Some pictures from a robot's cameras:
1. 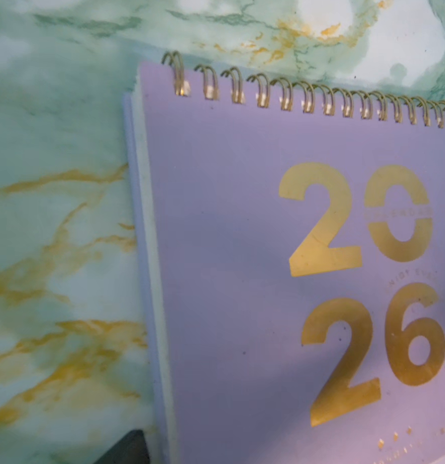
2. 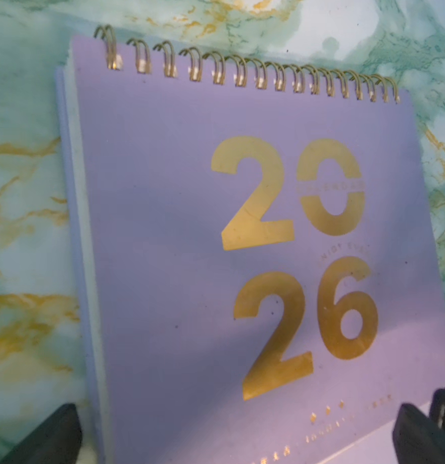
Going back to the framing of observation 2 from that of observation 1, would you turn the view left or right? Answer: right
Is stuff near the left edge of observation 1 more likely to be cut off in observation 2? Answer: yes
